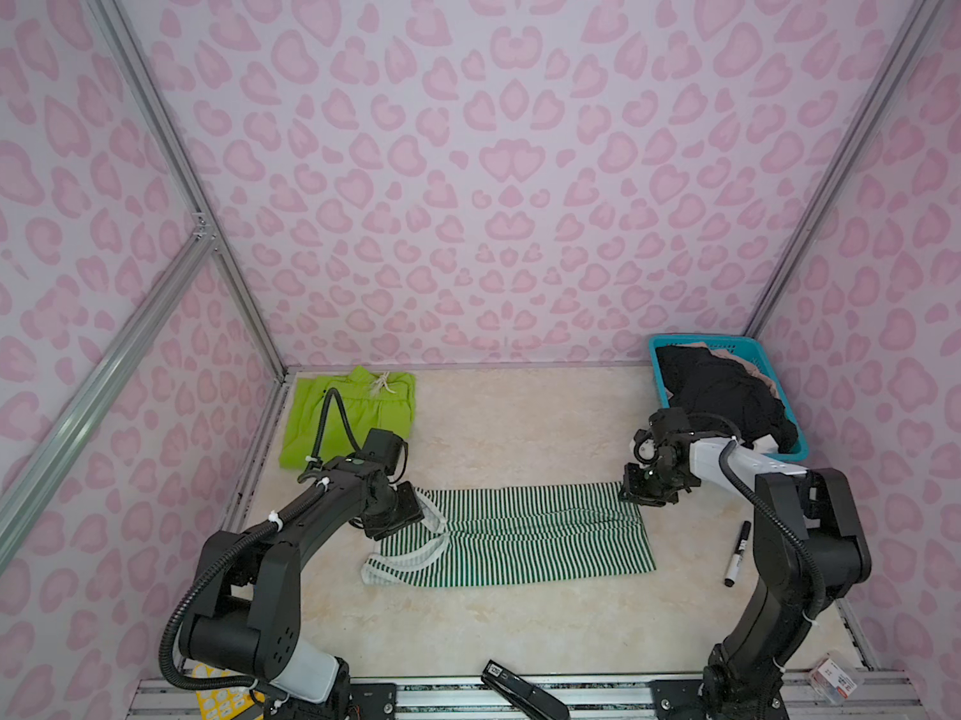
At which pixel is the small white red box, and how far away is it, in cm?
(828, 681), 75.3 cm
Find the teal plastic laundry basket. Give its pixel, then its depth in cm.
(750, 351), 113.2 cm
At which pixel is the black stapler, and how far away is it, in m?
(545, 710), 0.698 m
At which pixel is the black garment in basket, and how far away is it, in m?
(763, 416), 0.993 m
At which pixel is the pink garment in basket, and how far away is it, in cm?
(722, 352), 114.6 cm
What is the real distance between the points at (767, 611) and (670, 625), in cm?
30.3
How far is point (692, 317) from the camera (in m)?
1.158
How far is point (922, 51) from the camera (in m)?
0.726
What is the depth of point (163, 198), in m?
0.840
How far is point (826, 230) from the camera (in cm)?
94.1
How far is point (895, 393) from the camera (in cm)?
80.5
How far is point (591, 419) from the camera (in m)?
1.124
